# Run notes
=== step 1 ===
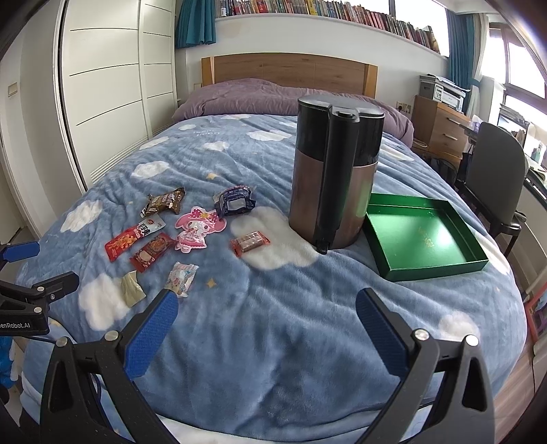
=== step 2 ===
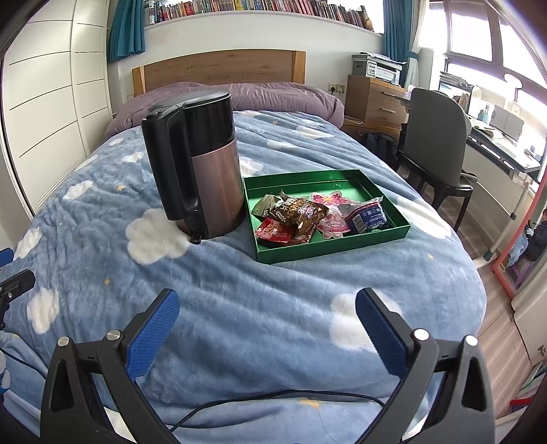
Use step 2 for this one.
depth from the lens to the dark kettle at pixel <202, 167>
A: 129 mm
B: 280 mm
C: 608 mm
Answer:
B
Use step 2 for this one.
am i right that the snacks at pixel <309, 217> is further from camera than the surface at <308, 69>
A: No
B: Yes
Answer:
A
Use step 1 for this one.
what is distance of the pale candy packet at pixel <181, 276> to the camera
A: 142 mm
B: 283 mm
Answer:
B
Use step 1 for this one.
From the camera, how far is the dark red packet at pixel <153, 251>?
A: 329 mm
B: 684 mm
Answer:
A
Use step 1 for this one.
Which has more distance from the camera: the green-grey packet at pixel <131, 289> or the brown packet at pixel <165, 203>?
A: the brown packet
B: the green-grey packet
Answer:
A
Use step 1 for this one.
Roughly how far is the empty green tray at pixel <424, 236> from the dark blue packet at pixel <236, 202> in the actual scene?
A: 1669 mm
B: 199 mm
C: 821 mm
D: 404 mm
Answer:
D
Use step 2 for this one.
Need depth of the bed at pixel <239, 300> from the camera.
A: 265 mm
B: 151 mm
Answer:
A
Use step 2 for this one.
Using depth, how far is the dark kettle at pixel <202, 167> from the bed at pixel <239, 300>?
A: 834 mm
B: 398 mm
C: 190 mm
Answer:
C
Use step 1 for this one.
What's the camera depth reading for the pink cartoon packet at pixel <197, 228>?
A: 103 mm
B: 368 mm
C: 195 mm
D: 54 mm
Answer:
B
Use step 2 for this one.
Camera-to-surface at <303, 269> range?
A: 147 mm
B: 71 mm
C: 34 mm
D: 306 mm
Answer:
D
